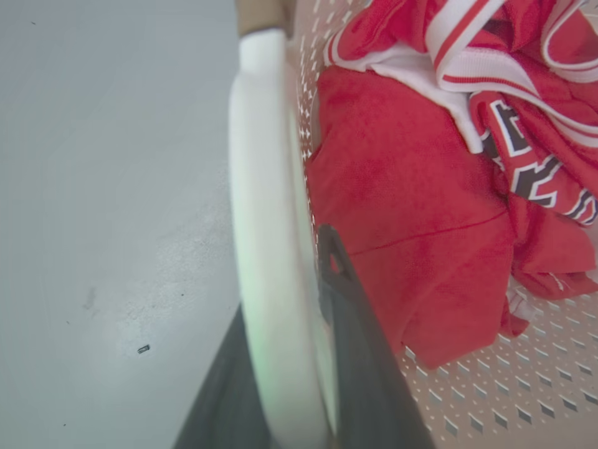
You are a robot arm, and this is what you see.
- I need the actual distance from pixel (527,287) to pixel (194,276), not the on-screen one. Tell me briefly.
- I'd say 0.248 metres.
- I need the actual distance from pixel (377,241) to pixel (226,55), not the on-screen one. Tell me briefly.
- I'd say 0.161 metres.
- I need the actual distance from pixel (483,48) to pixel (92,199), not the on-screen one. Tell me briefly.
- I'd say 0.269 metres.
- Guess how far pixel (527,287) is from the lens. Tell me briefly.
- Around 0.216 metres.
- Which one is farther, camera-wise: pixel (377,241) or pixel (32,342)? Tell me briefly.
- I think pixel (32,342).
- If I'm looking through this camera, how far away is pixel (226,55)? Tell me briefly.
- Depth: 0.206 metres.
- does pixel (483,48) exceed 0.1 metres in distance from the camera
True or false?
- True
